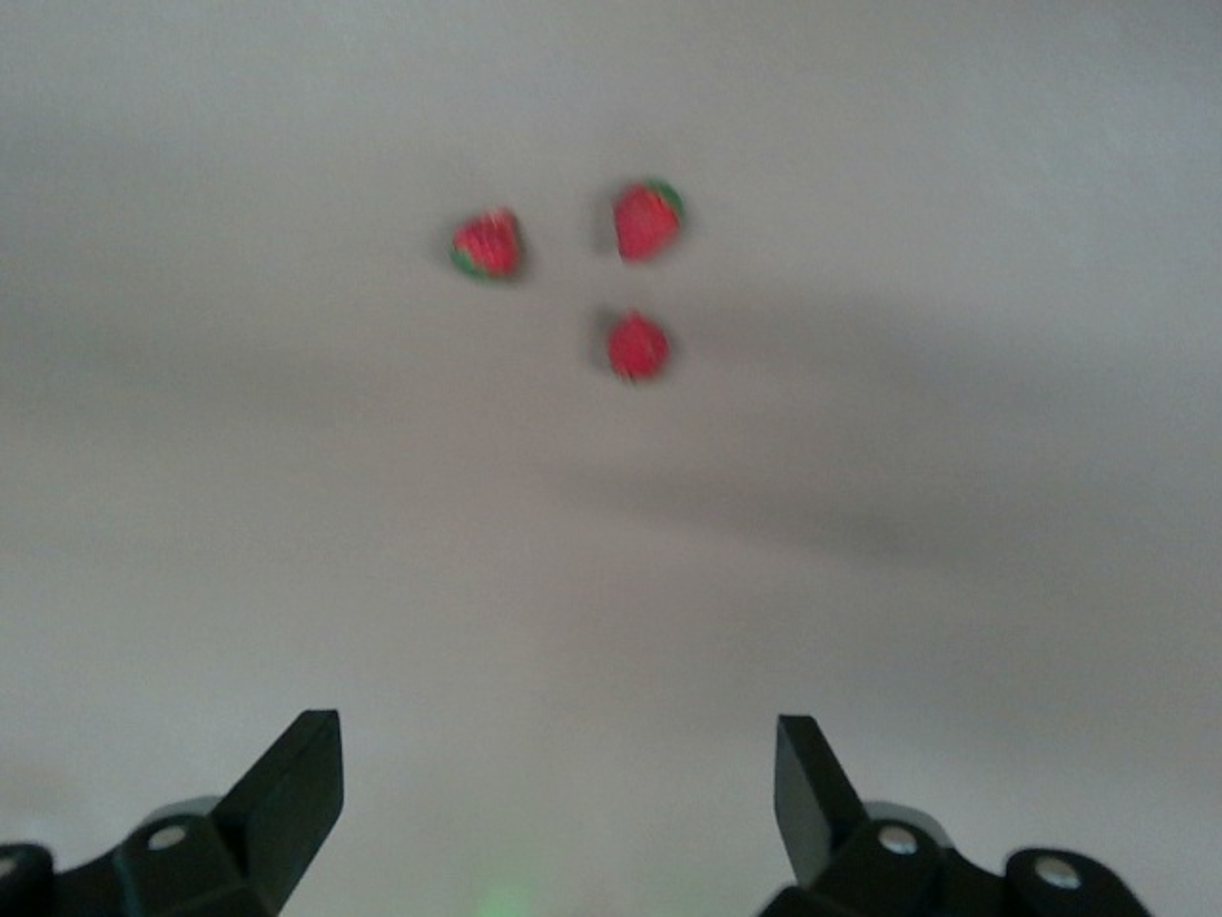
What width must the gripper clear to close on the strawberry located at (485, 249) (centimeters)? 3
